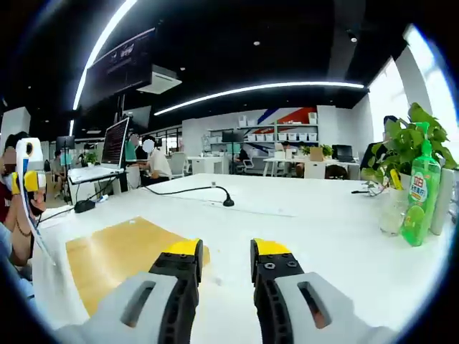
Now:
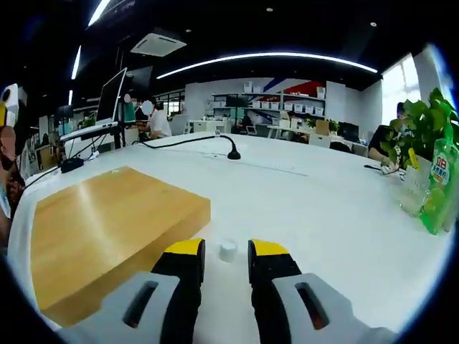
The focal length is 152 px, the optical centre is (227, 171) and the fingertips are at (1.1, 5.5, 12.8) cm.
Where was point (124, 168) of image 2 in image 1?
[138, 218]
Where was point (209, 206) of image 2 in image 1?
[208, 251]
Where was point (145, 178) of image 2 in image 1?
[159, 230]
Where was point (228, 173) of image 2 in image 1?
[224, 221]
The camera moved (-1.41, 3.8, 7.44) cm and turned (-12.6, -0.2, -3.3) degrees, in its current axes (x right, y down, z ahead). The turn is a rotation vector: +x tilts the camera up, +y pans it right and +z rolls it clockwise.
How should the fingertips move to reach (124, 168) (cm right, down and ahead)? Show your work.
Match in image 1: (138, 218)
Lens distortion: noticeable, but triangulation still works here
Corrected for the turn = (138, 218) rotated by (12.6, 0.2, 3.3) degrees = (141, 178)
Disparity in x = 141 - 124 = 17 px
Pixels from centre = 141 - 227 = -86 px
Depth = (focal length * move right - pixels from centre * move ahead) / disparity = (152 * (-1.41) - (-86) * 7.44) / 17 = (-214.32 - (-639.84)) / 17 = 425.52 / 17 = 25.0 cm
Right of the camera ≈ -20.4 cm
Down from the camera ≈ -0.8 cm
Offset = (right, down, depth) - fingertips = (-20.4, -0.8, 25.0) - (1.1, 5.5, 12.8) = (-21.5, -6.3, 12.2) cm
Between the fingers? no
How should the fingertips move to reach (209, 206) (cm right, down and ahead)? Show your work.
Match in image 1: (208, 251)
Lens distortion: small
Corrected for the turn = (208, 251) rotated by (12.6, 0.2, 3.3) degrees = (207, 211)
Disparity in y = 211 - 206 = 5 px, too small to triangulate
Depth by eye ≈ 16.2 cm
Right of the camera = (x - centre x) * depth / focal length = (209 - 227) * 16.2 / 152 = -1.9 cm
Down from the camera = (y - centre y) * depth / focal length = (206 - 171) * 16.2 / 152 = 3.7 cm
Offset = (right, down, depth) - fingertips = (-1.9, 3.7, 16.2) - (1.1, 5.5, 12.8) = (-3.0, -1.8, 3.4) cm
Between the fingers? no
